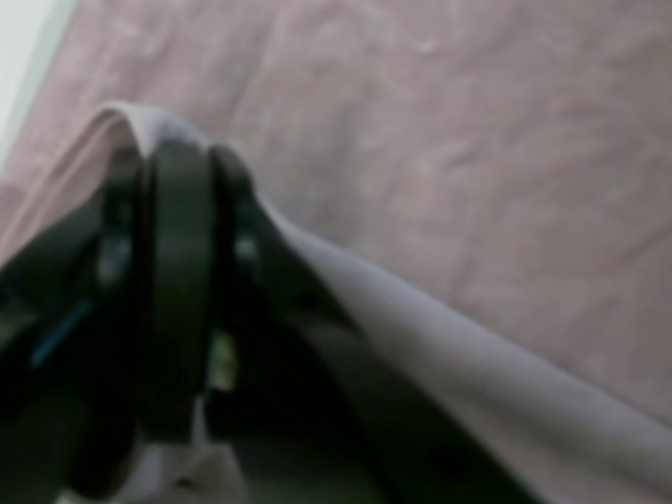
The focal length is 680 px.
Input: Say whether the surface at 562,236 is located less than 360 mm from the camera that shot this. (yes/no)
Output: Yes.
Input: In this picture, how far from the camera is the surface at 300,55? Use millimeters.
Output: 214 mm.
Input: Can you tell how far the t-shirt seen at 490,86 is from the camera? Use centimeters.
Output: 26.3 cm.
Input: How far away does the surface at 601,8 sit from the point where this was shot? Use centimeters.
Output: 30.6 cm.
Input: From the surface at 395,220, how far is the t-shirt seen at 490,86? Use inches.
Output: 2.7 in.
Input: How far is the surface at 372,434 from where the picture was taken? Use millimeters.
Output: 69 mm.
